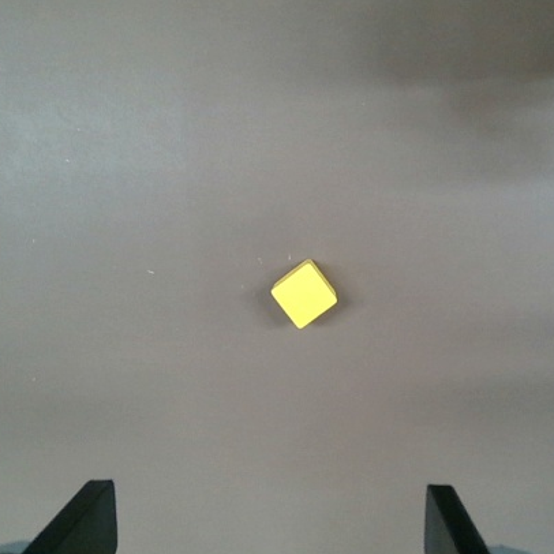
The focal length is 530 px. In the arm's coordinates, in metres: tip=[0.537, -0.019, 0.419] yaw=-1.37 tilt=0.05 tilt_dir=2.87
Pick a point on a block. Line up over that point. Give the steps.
Block: at (302, 292)
Spot straight below the gripper: (304, 305)
Gap right in the picture ≈ -0.002 m
Gap up in the picture ≈ 0.013 m
Picture right, in the arm's axes = (cos(yaw), sin(yaw)) = (cos(-1.37), sin(-1.37)) = (0.199, -0.980)
Picture up, in the arm's axes = (-sin(yaw), cos(yaw)) = (0.980, 0.199)
Move = gap right × picture right + gap up × picture up = -0.002 × (0.199, -0.980) + 0.013 × (0.980, 0.199) = (0.012, 0.005) m
Target = tip + move = (0.537, -0.019) + (0.012, 0.005) = (0.549, -0.014) m
Length of the move = √(0.012² + 0.005²) = 0.013 m
Lined up before the move (within 0.02 m)? 0.013 < 0.02, so yes
